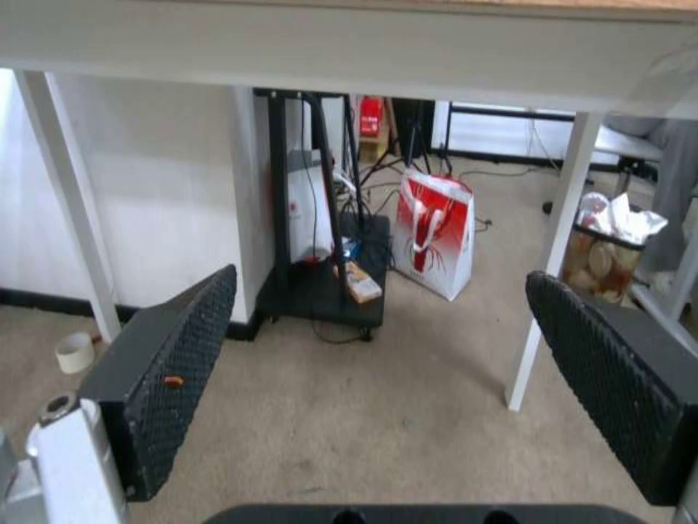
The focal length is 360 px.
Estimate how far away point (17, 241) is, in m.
1.133
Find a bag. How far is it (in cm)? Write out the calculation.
Location: (435, 223)
Edge pixels: (395, 230), (473, 240)
Span in the image = sqrt((473 - 395)^2 + (240 - 230)^2) = 79 px
True span ≈ 31.1 cm
Distance from the camera = focal length * true span / span in the image = 360 * 31.1 / 79 = 141.7 cm
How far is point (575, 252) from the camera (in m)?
1.118
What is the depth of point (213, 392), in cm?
98.4
